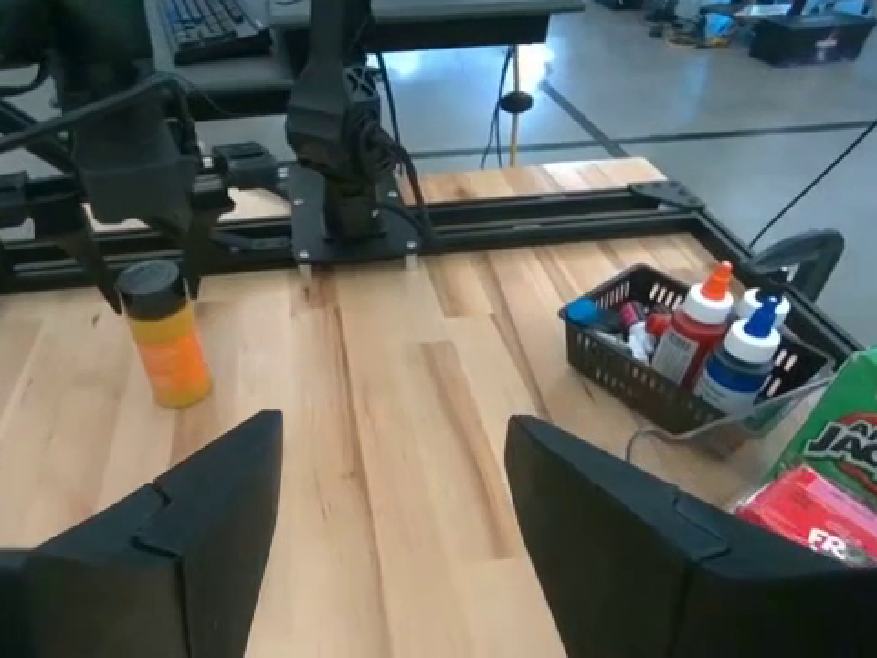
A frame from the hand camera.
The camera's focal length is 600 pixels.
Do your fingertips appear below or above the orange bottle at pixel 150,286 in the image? Below.
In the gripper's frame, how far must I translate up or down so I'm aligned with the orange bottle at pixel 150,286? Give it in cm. 5.7cm down.
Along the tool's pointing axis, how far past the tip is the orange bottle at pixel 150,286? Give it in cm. 29.4cm.
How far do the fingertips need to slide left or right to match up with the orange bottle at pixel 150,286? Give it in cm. 14.9cm to the left.
